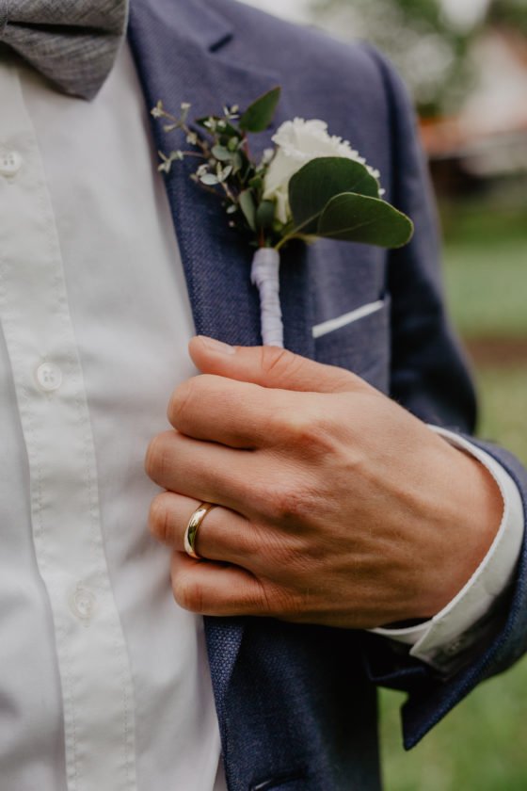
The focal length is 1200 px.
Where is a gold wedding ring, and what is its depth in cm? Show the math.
Location: (195, 528)
Edge pixels: (187, 554), (203, 503)
Size in pixels = √((203 - 187)² + (554 - 503)²) = 53 px
Actual size ≈ 2.0 cm
Distance = focal length × actual size / size in pixels = 1200 × 2.0 / 53 = 45.3 cm
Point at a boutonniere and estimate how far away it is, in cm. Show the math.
Location: (283, 189)
Edge pixels: (157, 104), (400, 246)
Size in pixels = √((400 - 157)² + (246 - 104)²) = 281 px
Actual size ≈ 11.2 cm
Distance = focal length × actual size / size in pixels = 1200 × 11.2 / 281 = 47.8 cm
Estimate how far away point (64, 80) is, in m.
0.475
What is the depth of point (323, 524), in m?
0.446
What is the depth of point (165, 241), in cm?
49.6
